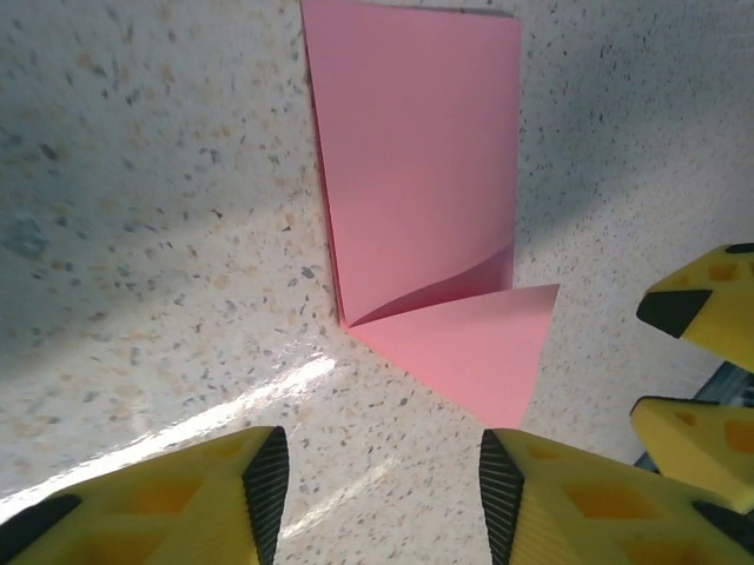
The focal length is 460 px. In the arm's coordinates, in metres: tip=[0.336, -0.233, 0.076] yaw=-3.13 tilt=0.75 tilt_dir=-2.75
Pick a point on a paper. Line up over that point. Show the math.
Paper: pixel (415, 87)
Going straight down, the gripper lands at: (250, 360)
Offset right in the picture ≈ 0.064 m
Offset up in the picture ≈ 0.085 m
Picture right, in the arm's axes = (cos(yaw), sin(yaw)) = (cos(-3.13), sin(-3.13)) = (-1.000, -0.012)
Picture up, in the arm's axes = (-sin(yaw), cos(yaw)) = (0.012, -1.000)
Move = offset right × picture right + offset up × picture up = 0.064 × (-1.000, -0.012) + 0.085 × (0.012, -1.000) = (-0.063, -0.086) m
Goal = tip + move = (0.336, -0.233) + (-0.063, -0.086) = (0.273, -0.319) m
Distance to move = √((-0.063)² + (-0.086)²) = 0.107 m
Lined up already (within 0.02 m)? 0.107 ≥ 0.02, so no
